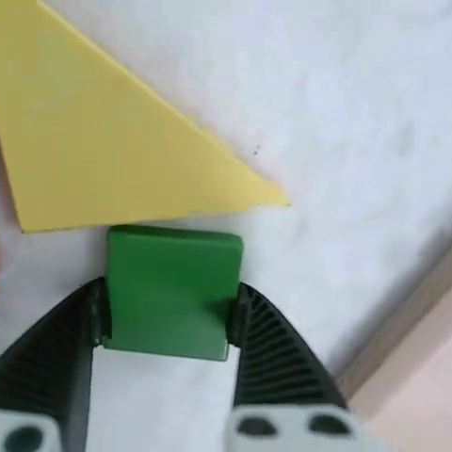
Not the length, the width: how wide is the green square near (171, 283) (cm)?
approximately 3.6 cm
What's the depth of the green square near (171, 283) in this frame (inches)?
approximately 4.6 in
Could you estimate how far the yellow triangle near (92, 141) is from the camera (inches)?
approximately 4.2 in
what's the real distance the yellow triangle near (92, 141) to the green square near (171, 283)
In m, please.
approximately 0.044 m
